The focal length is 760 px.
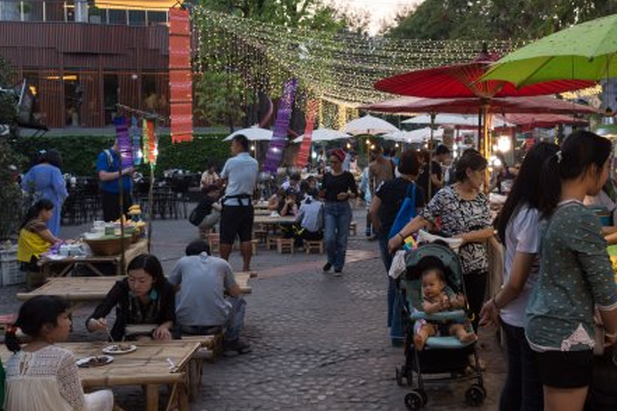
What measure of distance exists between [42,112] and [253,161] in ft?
81.9

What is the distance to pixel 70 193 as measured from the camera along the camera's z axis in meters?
19.9

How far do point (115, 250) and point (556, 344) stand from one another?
7984mm

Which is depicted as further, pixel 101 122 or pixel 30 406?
pixel 101 122

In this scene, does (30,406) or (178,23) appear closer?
(30,406)

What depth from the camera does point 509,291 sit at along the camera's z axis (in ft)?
12.6

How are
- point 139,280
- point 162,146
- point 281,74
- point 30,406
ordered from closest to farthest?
1. point 30,406
2. point 139,280
3. point 281,74
4. point 162,146

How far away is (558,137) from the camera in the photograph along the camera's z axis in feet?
56.9

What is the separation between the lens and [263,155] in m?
30.5

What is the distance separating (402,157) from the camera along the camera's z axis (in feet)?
25.8

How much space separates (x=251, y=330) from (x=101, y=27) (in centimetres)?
2713

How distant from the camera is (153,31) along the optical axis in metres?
33.1

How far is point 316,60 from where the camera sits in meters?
16.5

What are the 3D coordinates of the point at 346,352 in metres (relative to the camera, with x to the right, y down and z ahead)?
(0.37, 1.42, 7.39)

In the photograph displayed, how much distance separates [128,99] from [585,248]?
31.9m

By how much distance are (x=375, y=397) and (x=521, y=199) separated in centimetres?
271

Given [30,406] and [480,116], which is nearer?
[30,406]

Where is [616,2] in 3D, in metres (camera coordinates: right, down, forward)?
(4.46, -2.95, 10.52)

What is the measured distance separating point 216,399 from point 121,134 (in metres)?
6.13

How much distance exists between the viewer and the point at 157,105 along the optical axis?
33467 mm

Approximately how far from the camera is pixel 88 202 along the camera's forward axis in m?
20.7

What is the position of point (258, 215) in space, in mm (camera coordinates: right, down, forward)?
(-1045, 212, 16166)

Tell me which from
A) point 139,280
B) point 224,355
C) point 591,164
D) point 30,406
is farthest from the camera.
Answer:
point 224,355
